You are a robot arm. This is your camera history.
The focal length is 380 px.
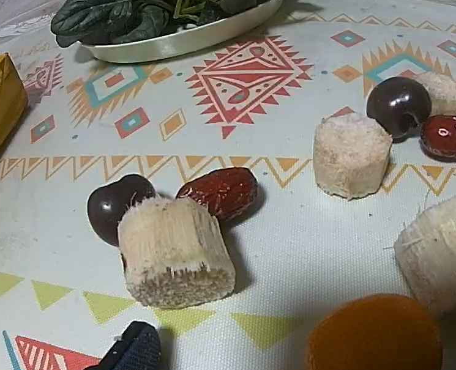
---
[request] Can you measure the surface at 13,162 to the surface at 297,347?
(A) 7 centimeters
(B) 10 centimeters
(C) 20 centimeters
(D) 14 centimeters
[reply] (C) 20 centimeters
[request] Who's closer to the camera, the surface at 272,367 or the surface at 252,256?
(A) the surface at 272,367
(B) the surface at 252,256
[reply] (A) the surface at 272,367
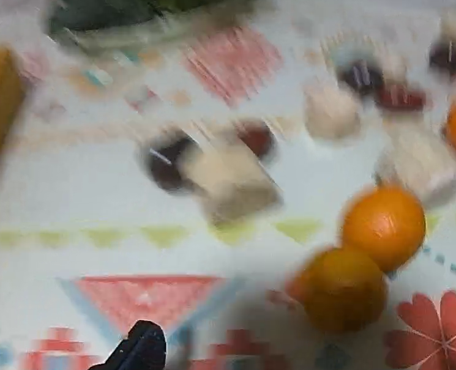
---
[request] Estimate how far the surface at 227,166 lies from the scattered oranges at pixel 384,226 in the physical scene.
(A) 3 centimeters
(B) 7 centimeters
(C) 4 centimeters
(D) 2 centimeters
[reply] (B) 7 centimeters
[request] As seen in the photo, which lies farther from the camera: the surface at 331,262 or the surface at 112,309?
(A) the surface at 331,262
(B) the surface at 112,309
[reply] (B) the surface at 112,309
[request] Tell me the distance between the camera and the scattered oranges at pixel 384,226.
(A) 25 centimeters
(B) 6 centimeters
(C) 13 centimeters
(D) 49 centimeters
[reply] (C) 13 centimeters
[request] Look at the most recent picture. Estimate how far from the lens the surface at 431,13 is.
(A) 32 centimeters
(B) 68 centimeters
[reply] (A) 32 centimeters
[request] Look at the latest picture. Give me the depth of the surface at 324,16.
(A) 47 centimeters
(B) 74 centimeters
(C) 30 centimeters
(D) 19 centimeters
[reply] (C) 30 centimeters
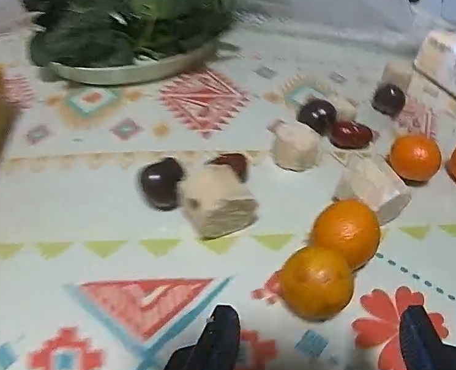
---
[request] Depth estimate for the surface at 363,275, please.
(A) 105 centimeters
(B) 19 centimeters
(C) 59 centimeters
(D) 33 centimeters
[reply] (B) 19 centimeters
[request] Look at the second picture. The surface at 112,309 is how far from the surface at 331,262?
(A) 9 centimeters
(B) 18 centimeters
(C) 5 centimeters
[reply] (A) 9 centimeters
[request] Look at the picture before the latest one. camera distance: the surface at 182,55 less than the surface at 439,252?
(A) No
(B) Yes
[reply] (A) No
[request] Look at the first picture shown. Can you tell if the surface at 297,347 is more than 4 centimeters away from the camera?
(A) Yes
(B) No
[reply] (A) Yes
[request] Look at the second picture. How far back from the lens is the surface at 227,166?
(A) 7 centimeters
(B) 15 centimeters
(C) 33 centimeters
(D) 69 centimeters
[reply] (B) 15 centimeters
